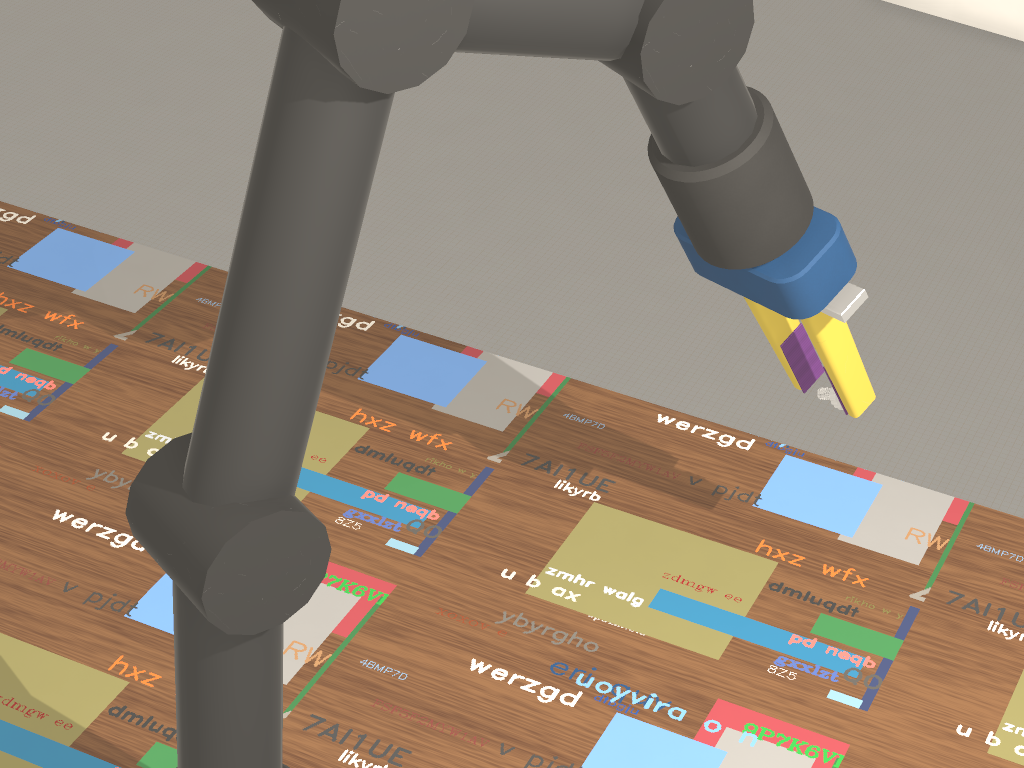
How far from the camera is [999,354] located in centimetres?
301.7

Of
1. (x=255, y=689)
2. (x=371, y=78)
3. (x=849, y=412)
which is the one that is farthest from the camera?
(x=849, y=412)

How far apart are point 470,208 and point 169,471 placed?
2.383m

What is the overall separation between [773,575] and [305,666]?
0.828ft

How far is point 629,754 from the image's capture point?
1073 millimetres

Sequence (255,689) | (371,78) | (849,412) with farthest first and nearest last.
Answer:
(849,412), (255,689), (371,78)

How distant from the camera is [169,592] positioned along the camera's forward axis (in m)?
1.150

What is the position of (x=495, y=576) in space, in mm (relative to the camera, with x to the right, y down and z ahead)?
(-8, 99, 1176)

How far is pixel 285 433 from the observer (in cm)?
85.8

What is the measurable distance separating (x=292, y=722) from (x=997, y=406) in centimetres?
197.9

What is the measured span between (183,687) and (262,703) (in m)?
0.032

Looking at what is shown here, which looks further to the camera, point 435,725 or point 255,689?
point 435,725

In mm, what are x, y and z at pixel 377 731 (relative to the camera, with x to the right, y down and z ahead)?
(-63, 163, 1075)

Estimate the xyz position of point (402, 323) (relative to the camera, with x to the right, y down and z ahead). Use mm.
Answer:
(-143, -79, 2992)

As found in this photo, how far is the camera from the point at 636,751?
1075mm

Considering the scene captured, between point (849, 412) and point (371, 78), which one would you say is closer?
point (371, 78)

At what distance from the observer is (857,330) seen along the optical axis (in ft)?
9.991

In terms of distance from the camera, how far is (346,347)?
1.345m

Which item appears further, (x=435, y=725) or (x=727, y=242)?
(x=435, y=725)

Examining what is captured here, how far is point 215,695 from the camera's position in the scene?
91.6 centimetres

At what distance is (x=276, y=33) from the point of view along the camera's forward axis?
368.4 cm

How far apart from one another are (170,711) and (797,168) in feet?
1.272

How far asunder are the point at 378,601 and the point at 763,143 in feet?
1.117
